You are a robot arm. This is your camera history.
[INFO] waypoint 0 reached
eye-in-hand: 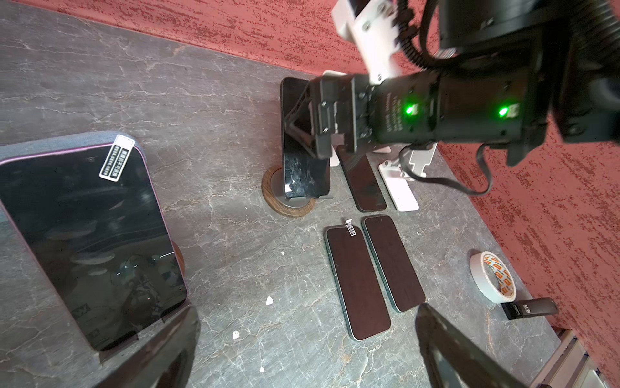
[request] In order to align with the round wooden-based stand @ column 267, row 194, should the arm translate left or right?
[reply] left
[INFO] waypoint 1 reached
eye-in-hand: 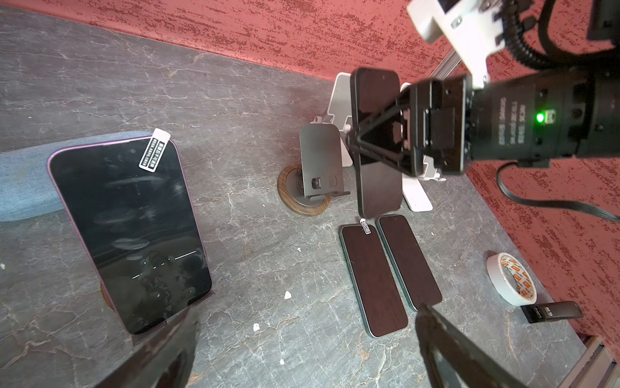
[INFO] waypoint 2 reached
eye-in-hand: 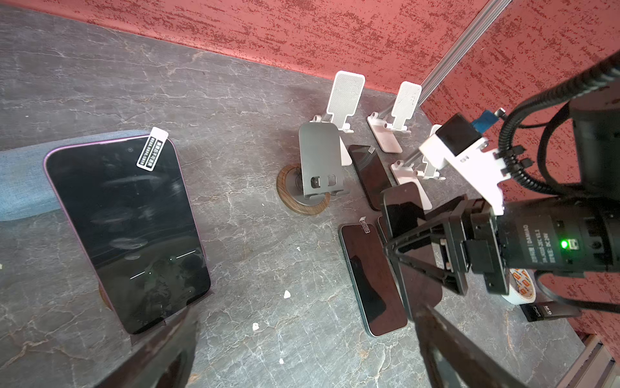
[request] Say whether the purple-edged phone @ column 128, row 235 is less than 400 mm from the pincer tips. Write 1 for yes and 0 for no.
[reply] 1
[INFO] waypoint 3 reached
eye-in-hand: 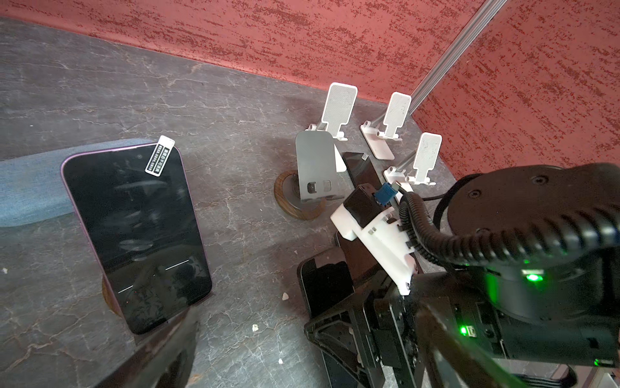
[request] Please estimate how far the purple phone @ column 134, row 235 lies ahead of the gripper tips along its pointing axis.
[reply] 79 mm
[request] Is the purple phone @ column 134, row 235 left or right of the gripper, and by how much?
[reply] 134 mm left
